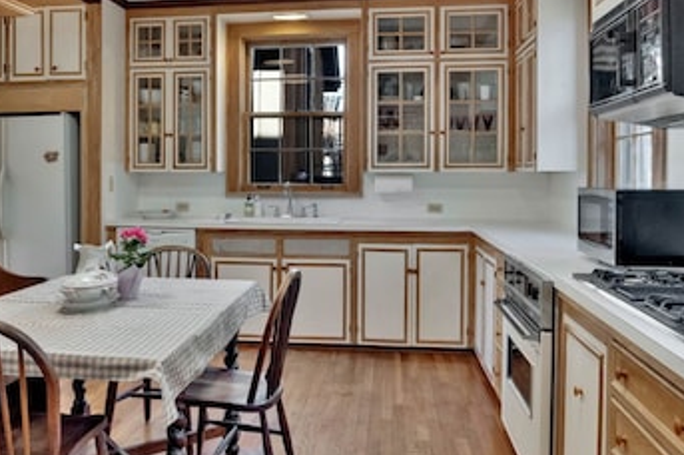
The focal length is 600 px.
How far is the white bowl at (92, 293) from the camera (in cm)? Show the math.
Endpoints: (59, 294), (117, 284)
Actual size: about 22.4 cm
Apparent size = sqrt((117 - 59)^2 + (294 - 284)^2) = 59 px
Depth = focal length * actual size / apparent size = 600 * 22.4 / 59 = 227.8 cm
